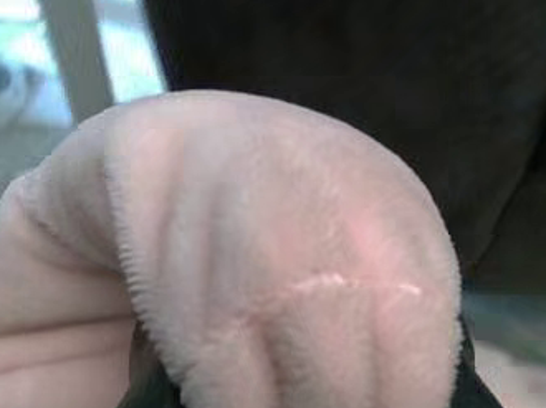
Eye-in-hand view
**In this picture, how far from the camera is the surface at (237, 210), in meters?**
About 0.064 meters.

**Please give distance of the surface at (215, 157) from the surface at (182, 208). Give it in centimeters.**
The distance is about 0.7 centimeters.

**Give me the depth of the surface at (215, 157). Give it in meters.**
The depth is 0.071 meters.

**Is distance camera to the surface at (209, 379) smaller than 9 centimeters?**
Yes.

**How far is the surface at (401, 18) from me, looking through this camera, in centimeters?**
32.8 centimeters from the camera.

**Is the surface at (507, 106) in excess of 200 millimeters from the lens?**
Yes.

